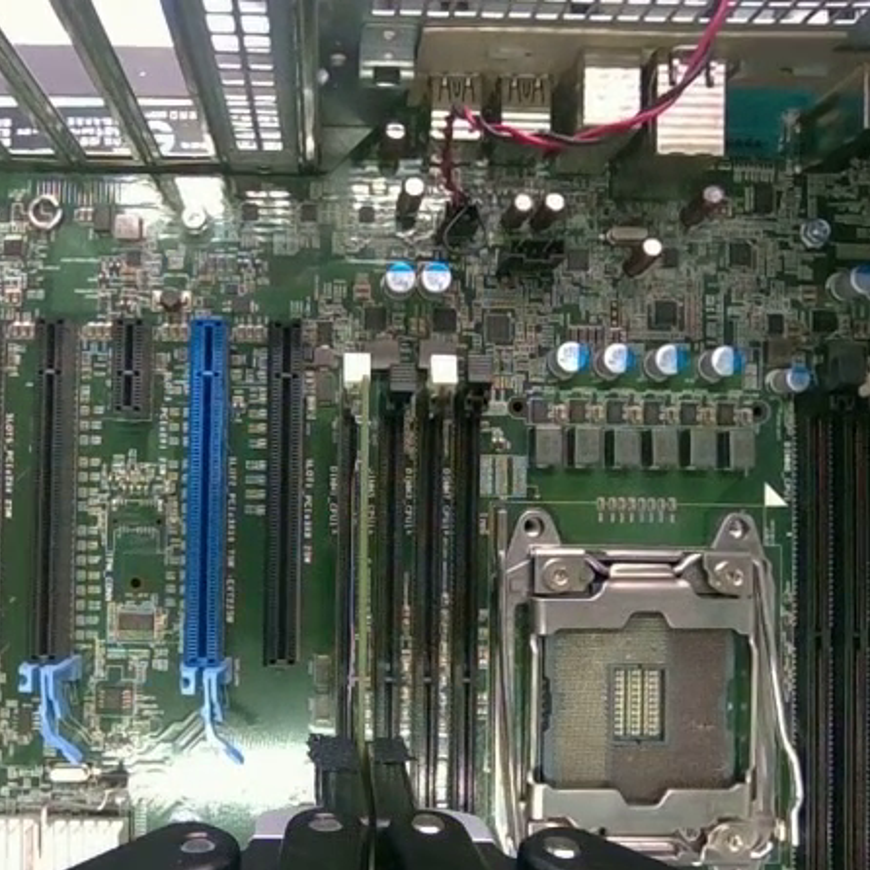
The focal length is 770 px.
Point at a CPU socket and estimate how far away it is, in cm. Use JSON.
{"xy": [642, 736], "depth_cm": 20.7}
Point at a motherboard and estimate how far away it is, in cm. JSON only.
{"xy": [260, 469], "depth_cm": 21.1}
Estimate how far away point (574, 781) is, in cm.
20.6
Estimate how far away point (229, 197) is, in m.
0.21
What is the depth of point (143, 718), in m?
0.21
